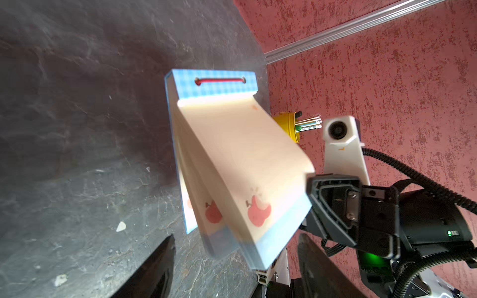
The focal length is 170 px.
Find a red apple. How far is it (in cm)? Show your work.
Position in the image: (258, 212)
Edge pixels: (246, 203), (267, 218)
Size in the image = √((267 - 246)² + (218 - 203)²) = 26 px
True size ≈ 1.7 cm
Depth = focal length × true size / size in the image = 170 × 1.7 / 26 = 11.1 cm
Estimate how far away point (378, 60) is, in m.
0.61
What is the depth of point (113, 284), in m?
0.15
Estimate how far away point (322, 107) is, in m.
0.69
